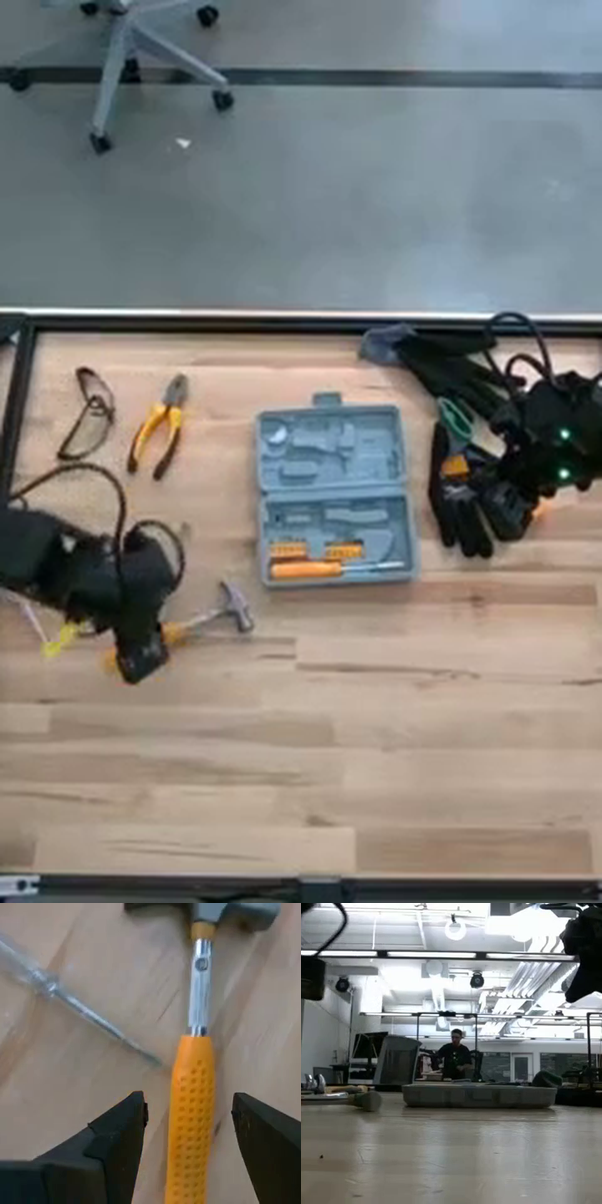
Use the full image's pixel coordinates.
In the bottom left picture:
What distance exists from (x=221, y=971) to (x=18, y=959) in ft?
0.328

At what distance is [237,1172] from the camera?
15.0 cm

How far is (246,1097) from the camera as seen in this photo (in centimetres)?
9.7

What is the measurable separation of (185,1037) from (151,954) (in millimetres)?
46

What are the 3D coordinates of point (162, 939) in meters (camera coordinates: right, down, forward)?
(0.006, -0.058, 0.138)

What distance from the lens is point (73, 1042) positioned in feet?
0.433

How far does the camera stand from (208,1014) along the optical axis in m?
0.144

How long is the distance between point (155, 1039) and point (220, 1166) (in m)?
0.080

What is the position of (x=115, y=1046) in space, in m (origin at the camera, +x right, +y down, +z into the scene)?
(-0.017, -0.003, 0.136)

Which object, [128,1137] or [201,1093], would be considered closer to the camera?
[128,1137]

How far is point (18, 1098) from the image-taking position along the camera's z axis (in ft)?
0.422

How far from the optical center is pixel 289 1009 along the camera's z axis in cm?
15.3

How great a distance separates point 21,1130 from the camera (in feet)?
0.423

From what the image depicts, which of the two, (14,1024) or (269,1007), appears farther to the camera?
(269,1007)

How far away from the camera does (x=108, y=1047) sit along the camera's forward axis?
5.32 inches

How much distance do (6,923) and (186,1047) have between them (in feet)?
0.327
